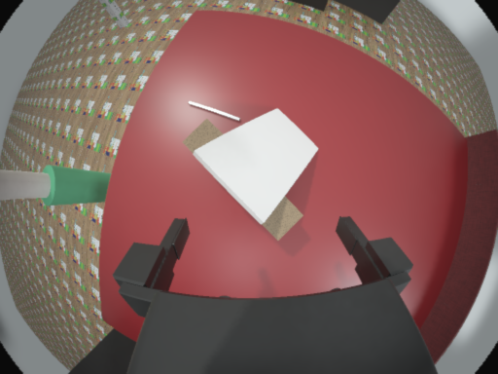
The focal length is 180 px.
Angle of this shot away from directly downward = 1°
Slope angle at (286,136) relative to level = 39°
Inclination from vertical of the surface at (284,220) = 90°
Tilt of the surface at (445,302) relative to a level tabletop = 90°
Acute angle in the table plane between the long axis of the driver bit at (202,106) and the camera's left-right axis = 23°
